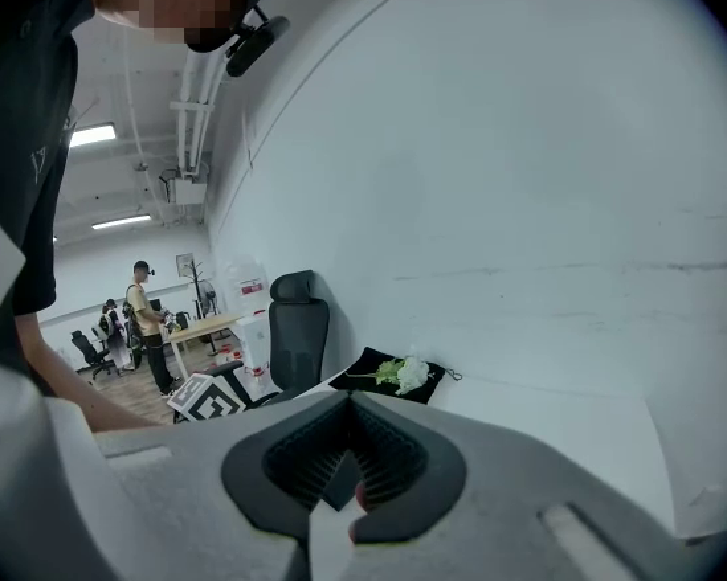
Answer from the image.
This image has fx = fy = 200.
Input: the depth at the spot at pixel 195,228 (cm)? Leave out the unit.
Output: 347.8
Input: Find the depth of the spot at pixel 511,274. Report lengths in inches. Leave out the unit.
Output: 16.6
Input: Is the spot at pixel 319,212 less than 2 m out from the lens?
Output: Yep.
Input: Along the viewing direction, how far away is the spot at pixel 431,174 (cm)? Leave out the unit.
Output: 49.9
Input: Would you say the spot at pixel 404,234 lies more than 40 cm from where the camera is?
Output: Yep.
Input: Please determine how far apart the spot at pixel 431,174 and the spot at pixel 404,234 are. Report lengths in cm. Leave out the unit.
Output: 19.4
